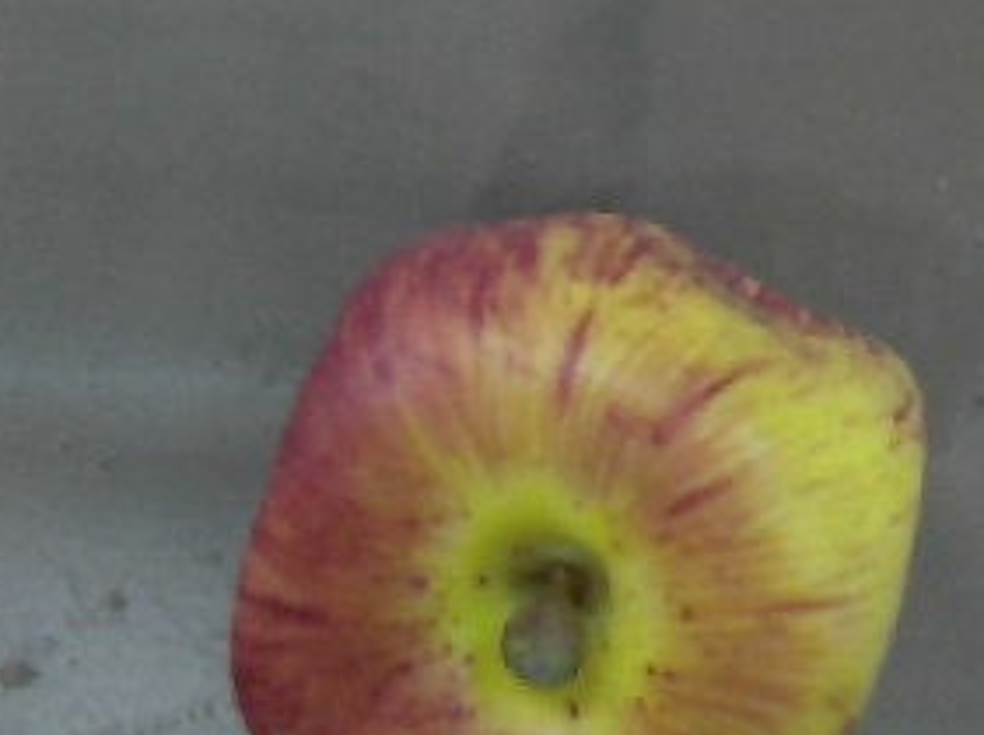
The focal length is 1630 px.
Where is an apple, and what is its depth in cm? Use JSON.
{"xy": [586, 530], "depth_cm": 13.9}
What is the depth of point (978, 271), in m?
0.20
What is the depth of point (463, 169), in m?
0.20
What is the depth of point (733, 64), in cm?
19.4
